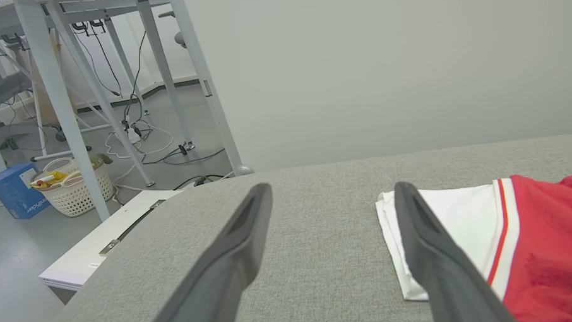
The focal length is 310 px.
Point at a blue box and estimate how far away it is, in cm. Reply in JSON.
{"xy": [24, 202], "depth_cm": 117.1}
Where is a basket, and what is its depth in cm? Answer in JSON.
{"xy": [66, 194], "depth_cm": 107.7}
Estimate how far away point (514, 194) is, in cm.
28.2
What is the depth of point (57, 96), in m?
0.801
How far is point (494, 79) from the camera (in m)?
0.546
